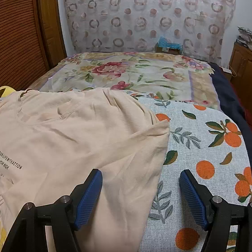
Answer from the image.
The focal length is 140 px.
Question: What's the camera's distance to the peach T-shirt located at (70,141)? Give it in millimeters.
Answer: 150 millimeters.

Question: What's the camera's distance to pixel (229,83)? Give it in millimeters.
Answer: 690 millimeters.

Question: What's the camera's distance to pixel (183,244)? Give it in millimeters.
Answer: 73 millimeters.

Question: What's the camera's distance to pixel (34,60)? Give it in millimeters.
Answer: 847 millimeters.

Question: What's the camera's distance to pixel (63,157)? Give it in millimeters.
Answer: 136 millimeters.

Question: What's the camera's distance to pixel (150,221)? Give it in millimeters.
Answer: 92 millimeters.

